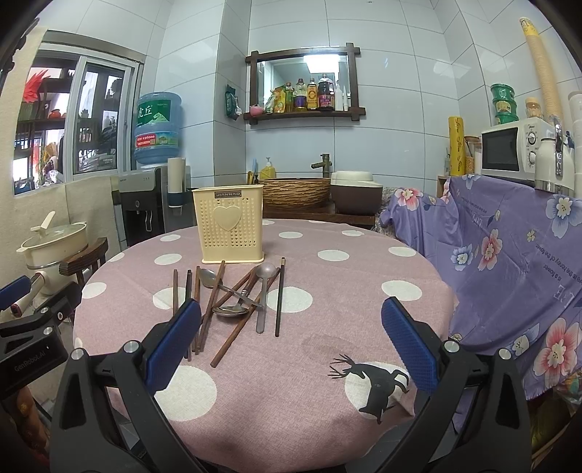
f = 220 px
Please determine how far apart the spot at pixel (163, 273) and the spot at pixel (115, 186) are. (in centimetres) Leave out the unit.
=> 92.4
Is the spot at pixel (157, 133) out past 50 centimetres from the camera?
=> Yes.
the spot at pixel (394, 179) or the spot at pixel (115, 186) nearer to camera
=> spot at pixel (115, 186)
Would you say the spot at pixel (307, 119) sits under 200 centimetres away from the camera?
=> Yes.
i need the depth for the spot at pixel (163, 273)
(in centimetres) Leave out the unit.
=> 39.2
Distance from camera to the spot at pixel (284, 191): does it exceed 76 centimetres?
=> Yes.
